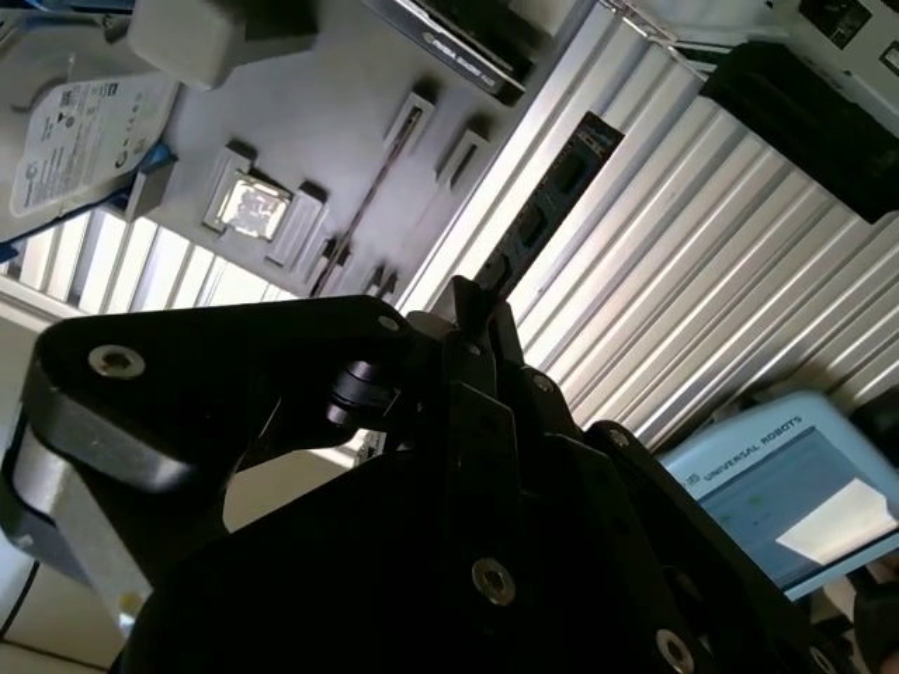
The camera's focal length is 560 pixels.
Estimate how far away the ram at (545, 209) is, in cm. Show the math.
Real span ≈ 5.0 cm
Edges: (490, 289), (605, 124)
Span in pixels = sqrt((605 - 490)^2 + (289 - 124)^2) = 201 px
Depth = focal length * real span / span in pixels = 560 * 5.0 / 201 = 13.9 cm
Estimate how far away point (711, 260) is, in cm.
36.5
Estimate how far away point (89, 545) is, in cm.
6.7
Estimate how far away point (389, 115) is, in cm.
31.8
